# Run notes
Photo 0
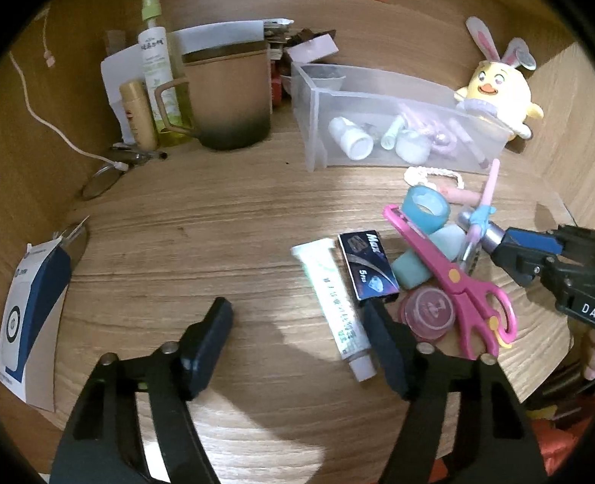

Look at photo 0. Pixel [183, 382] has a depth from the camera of 6.1 cm.
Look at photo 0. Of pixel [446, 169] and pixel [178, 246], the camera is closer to pixel [178, 246].
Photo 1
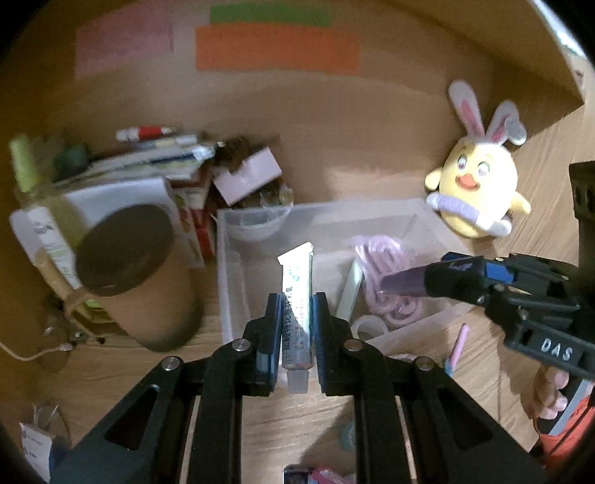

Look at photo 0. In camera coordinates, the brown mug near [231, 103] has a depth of 18.8 cm.
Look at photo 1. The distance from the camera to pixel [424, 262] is 28.8 cm.
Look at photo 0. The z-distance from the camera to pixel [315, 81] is 26.5 cm.
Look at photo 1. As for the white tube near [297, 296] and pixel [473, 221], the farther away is pixel [473, 221].
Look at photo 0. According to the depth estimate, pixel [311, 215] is 17.1 cm from the camera.
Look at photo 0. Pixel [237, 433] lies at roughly 8.2 cm from the camera.
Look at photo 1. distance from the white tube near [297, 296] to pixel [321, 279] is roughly 15.1 cm
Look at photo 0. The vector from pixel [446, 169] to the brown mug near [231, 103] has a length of 24.4 cm.
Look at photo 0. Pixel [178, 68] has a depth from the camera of 18.1 cm.
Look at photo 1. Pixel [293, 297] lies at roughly 12.2 cm from the camera.
